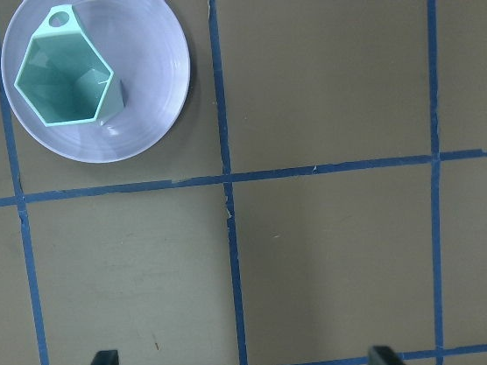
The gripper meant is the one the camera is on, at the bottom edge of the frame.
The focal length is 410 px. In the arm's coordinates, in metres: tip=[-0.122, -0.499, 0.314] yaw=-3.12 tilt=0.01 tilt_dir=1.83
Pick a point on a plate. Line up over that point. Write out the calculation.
Plate: at (137, 35)
Spot straight below the gripper: (219, 228)
Gap right in the image ≈ -0.088 m
Gap up in the image ≈ 0.220 m
Image right, in the arm's axes = (cos(yaw), sin(yaw)) = (cos(-3.12), sin(-3.12)) = (-1.000, -0.022)
Image up, in the arm's axes = (-sin(yaw), cos(yaw)) = (0.022, -1.000)
Move = gap right * image right + gap up * image up = -0.088 * (-1.000, -0.022) + 0.220 * (0.022, -1.000) = (0.093, -0.218) m
Target = tip + move = (-0.122, -0.499) + (0.093, -0.218) = (-0.029, -0.717) m
Distance to move = sqrt(0.093^2 + (-0.218)^2) = 0.237 m
Lined up to begin with (within 0.02 m)? 0.237 >= 0.02, so no
